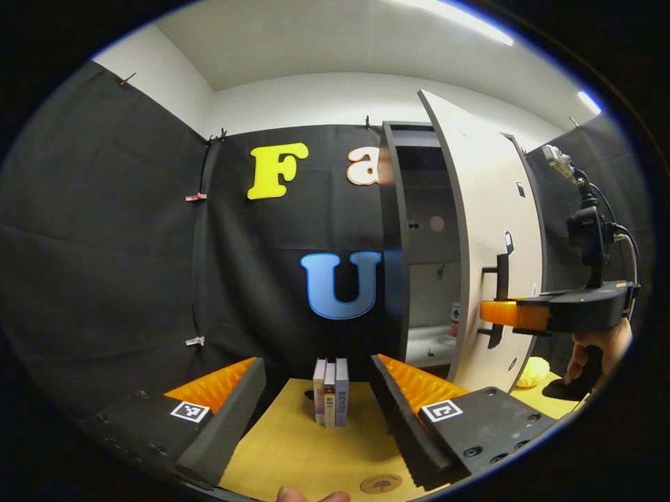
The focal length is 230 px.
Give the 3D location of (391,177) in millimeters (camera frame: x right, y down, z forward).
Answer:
(133, -190, 476)

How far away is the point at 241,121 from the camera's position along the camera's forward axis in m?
1.003

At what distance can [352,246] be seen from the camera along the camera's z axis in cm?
90.1

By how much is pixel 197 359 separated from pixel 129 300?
1.462 feet

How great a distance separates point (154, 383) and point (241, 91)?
1.876 metres

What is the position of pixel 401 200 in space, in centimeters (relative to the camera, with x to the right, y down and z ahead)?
(14.0, -11.9, 43.9)

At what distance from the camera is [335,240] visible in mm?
905

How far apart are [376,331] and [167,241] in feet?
3.060

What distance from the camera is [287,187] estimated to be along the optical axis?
93.7cm

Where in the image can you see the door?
[485, 230]

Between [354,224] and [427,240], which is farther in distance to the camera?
[354,224]

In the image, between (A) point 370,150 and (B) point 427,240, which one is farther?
(A) point 370,150

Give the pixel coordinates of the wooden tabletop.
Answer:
[296, 453]

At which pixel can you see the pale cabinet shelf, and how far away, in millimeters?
(429,343), 537 millimeters

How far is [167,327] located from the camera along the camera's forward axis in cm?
61.6

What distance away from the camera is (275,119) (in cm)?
100.2

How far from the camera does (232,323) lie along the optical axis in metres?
0.866

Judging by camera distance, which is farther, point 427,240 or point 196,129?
point 196,129

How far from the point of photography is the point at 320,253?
899 mm

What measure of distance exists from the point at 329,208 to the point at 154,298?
80.5 centimetres

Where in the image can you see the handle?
(500, 296)
